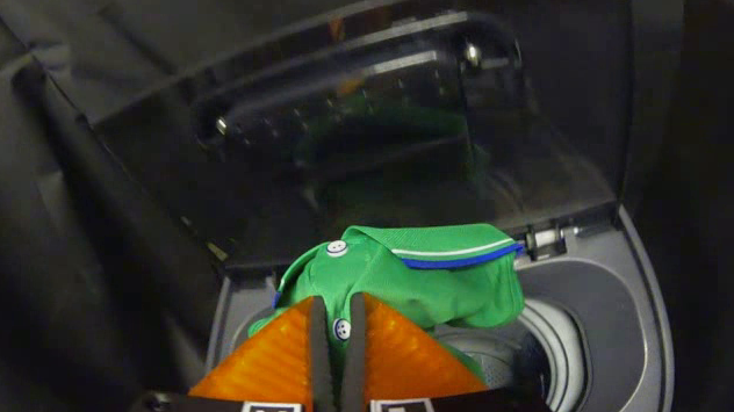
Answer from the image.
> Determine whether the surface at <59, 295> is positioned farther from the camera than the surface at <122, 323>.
no
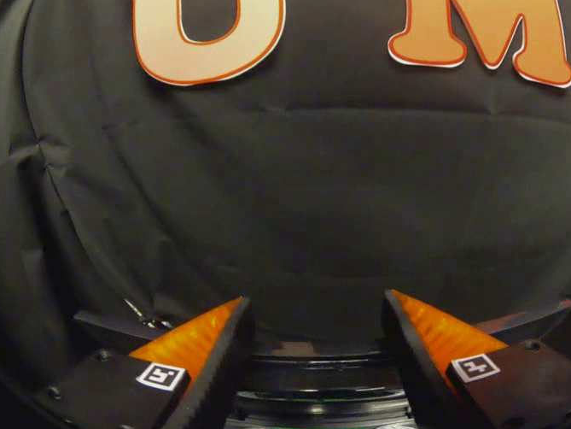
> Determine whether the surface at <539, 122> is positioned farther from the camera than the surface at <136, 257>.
no
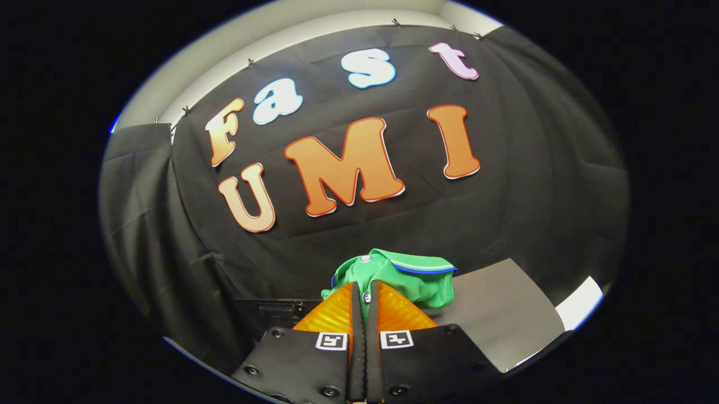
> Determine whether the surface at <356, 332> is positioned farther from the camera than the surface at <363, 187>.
no
